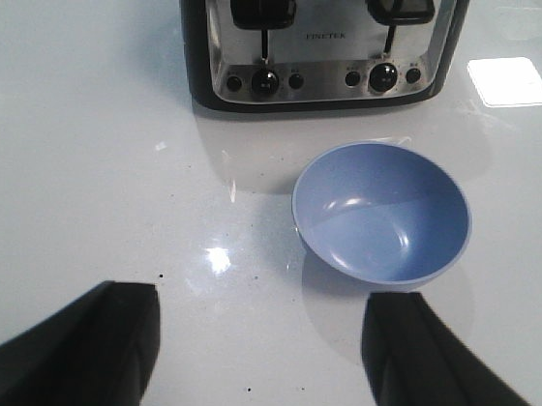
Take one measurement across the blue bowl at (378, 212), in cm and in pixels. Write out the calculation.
Physical size ≈ 13.2 cm
Edges: (301, 174), (460, 253)
Size in pixels = √((460 - 301)² + (253 - 174)²) = 178 px
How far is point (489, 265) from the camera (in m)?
0.40
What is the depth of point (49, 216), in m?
0.42
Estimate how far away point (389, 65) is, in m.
0.46
